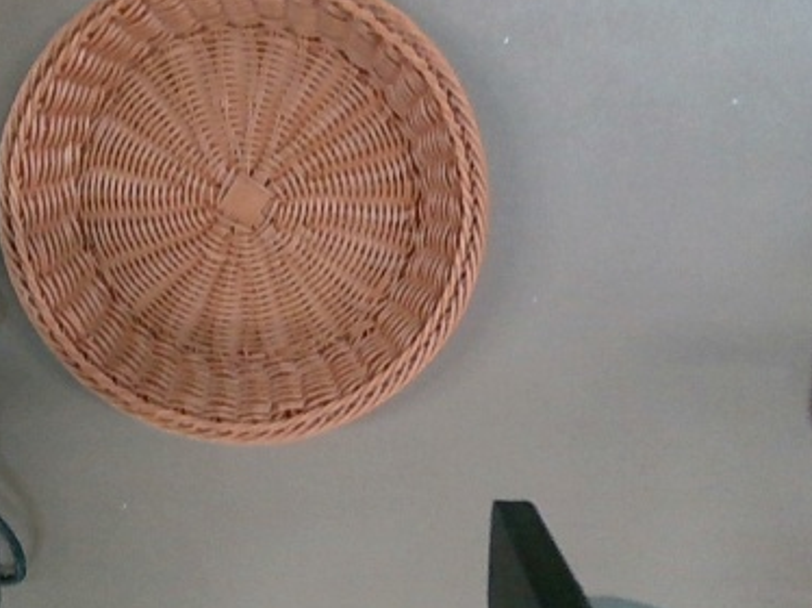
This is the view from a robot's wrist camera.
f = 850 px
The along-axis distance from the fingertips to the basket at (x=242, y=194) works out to 15.1 inches.
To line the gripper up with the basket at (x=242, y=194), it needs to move 1.2 inches left.
